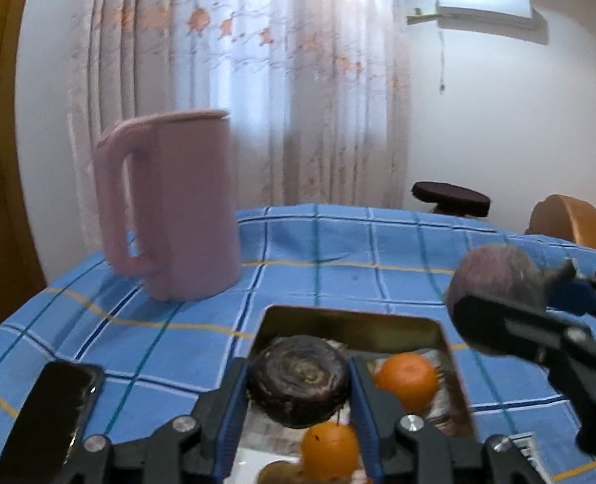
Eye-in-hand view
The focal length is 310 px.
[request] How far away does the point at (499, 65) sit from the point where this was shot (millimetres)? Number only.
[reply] 1783
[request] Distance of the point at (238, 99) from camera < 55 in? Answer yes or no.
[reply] yes
